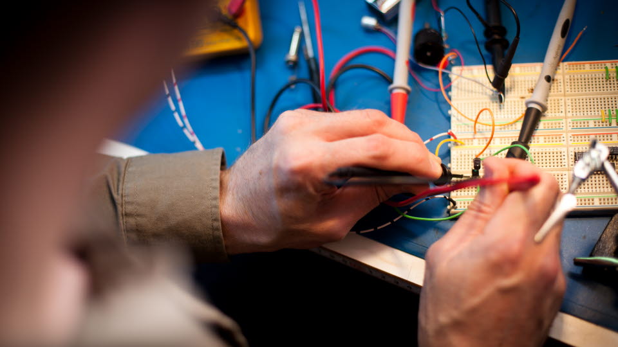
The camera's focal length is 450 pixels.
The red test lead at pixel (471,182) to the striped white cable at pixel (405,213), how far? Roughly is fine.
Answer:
about 79 millimeters
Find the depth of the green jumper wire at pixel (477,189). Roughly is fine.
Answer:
about 282 millimeters
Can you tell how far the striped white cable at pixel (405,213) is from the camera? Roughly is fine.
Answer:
about 288 millimeters
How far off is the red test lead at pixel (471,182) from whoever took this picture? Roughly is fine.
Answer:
about 214 millimeters
